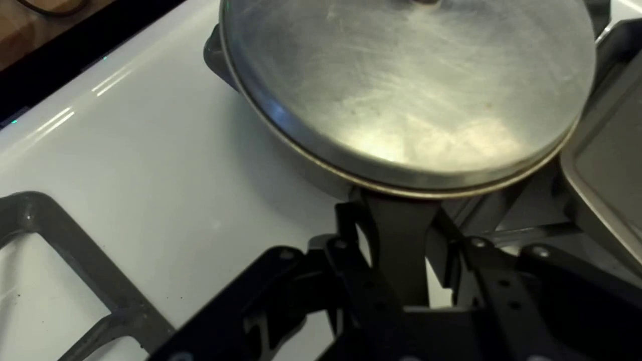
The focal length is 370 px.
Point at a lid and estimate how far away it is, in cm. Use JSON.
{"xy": [427, 94], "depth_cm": 13.9}
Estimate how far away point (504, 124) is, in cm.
13.9
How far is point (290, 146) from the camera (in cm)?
14.1
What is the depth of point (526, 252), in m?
0.119
